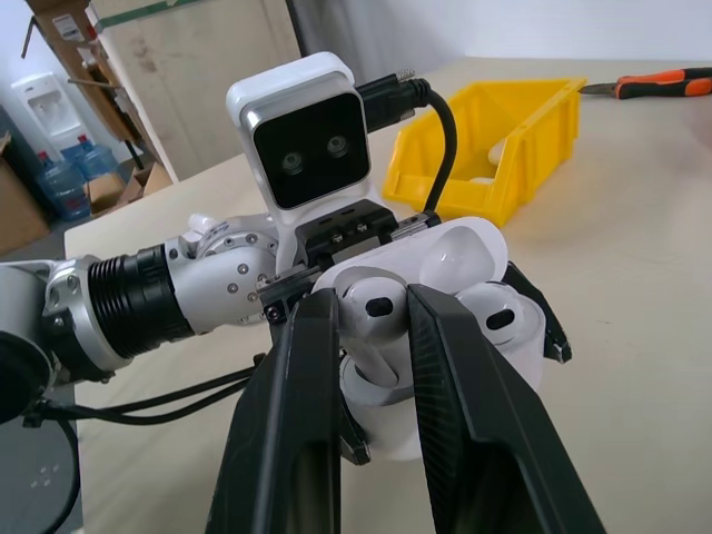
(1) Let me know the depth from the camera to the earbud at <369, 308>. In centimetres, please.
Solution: Around 10.0 cm.
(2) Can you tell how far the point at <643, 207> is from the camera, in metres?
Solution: Around 0.350 m.
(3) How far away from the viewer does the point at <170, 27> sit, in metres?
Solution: Around 0.806 m.
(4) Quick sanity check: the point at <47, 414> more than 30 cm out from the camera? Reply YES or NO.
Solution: NO.
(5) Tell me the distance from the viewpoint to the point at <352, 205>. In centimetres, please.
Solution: Around 18.2 cm.
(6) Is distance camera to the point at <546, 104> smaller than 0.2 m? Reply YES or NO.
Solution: NO.
